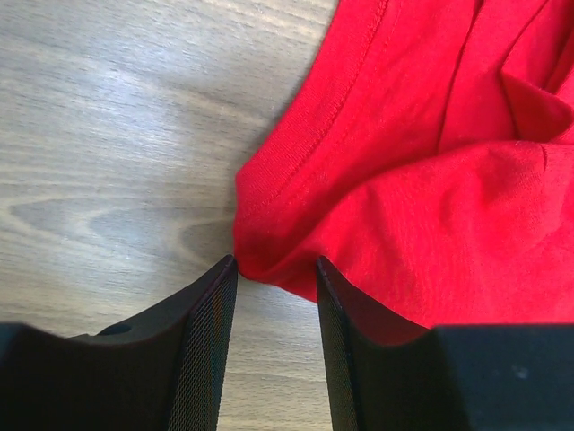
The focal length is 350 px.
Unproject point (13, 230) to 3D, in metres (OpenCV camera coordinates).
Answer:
(-0.108, 0.004, 0.136)

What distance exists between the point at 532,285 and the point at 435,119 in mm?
100

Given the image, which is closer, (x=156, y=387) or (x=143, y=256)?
(x=156, y=387)

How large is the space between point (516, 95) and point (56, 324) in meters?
0.216

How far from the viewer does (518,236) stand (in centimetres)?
14.4

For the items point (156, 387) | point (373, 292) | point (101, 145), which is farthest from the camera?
point (373, 292)

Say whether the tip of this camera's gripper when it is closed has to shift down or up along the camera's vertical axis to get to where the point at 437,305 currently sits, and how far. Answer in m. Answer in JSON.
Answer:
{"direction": "down", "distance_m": 0.019}

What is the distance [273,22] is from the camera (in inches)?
5.24

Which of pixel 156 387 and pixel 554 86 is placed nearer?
pixel 156 387

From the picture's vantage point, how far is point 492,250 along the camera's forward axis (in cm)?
15.1

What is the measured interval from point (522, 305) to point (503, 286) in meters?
0.020

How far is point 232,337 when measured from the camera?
0.545 feet

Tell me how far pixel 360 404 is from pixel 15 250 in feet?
0.473

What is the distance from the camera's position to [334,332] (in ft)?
0.289

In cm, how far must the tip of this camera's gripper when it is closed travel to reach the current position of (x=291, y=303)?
2.9

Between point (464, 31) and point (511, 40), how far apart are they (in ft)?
0.071

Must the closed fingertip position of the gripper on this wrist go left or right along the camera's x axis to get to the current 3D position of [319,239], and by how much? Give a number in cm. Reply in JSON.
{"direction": "right", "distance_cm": 1.9}

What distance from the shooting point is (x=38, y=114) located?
0.127 meters

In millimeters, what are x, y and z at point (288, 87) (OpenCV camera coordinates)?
(0, -53, 141)

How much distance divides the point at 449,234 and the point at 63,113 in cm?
15.7

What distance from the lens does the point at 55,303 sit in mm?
146

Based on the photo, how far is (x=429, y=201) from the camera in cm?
14.1

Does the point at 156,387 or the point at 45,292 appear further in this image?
the point at 45,292

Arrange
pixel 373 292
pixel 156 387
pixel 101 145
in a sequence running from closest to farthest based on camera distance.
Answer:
pixel 156 387, pixel 101 145, pixel 373 292

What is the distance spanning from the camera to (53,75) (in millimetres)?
125

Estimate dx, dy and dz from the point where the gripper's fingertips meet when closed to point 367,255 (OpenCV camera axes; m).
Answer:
(0.039, -0.004, 0.000)

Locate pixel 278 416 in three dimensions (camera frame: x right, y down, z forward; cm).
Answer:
(-0.6, 10.3, 18.4)
